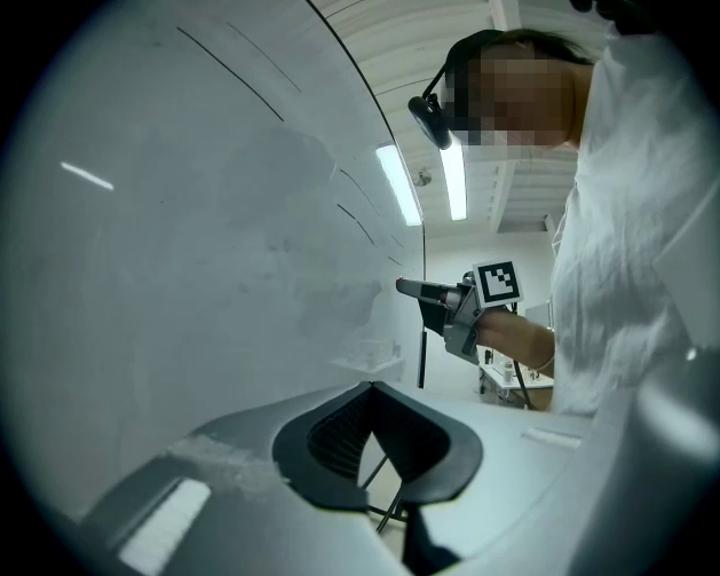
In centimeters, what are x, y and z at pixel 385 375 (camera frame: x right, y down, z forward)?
(5.1, 17.7, 32.6)

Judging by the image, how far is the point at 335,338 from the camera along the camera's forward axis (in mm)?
194

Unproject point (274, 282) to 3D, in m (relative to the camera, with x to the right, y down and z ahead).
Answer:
(-0.067, -0.005, 0.128)

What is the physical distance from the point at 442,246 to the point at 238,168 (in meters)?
2.883

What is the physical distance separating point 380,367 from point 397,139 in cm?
197.9

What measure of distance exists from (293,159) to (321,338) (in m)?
0.181

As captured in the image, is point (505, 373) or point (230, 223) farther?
point (505, 373)

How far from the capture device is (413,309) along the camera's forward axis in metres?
0.574

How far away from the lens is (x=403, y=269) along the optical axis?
1.517 feet

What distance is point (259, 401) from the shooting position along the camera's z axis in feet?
0.349

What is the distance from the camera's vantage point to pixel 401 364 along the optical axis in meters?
0.427

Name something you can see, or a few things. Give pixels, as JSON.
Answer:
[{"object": "whiteboard", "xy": [202, 227]}]

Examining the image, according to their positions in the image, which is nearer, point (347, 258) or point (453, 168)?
point (347, 258)

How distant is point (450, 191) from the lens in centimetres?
155.0

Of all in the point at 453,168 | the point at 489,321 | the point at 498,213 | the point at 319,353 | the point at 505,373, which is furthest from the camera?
the point at 498,213

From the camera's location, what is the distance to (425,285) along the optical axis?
267 millimetres

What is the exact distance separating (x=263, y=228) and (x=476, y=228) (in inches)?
123.23

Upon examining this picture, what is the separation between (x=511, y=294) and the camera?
0.616 feet
